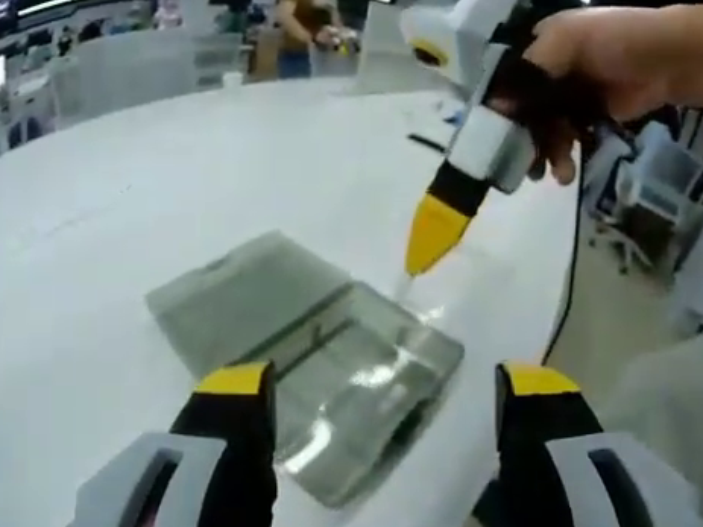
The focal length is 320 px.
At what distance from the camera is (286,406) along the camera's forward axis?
0.780 feet

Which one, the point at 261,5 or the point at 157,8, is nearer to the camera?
the point at 157,8

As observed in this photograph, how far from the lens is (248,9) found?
289.4cm

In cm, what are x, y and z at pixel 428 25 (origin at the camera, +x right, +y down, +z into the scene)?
(4.1, -13.1, 13.9)

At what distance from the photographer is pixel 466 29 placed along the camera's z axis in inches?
4.89

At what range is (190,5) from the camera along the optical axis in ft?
7.79

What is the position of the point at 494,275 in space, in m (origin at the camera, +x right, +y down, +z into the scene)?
(0.184, 0.019, 0.390)

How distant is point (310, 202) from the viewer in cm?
46.3

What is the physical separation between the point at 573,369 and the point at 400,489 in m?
1.32

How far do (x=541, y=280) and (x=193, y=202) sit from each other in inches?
20.04

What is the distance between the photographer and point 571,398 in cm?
7.5

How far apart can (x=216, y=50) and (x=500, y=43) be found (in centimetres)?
294.8

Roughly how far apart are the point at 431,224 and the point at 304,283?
6.90 inches

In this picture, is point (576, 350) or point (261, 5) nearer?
point (576, 350)

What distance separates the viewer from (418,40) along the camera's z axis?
6.15 inches

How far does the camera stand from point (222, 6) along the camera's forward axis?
103.86 inches

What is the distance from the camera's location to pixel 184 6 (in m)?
2.34

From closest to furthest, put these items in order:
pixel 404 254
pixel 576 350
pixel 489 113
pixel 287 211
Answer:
pixel 489 113
pixel 404 254
pixel 287 211
pixel 576 350

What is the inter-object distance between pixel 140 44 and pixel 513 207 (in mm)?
1233

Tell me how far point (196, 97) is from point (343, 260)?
877mm

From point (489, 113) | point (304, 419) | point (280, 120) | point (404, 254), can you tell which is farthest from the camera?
point (280, 120)

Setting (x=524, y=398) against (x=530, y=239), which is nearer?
(x=524, y=398)

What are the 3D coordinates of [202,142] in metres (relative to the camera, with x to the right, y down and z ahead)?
(-0.319, -0.244, 0.592)
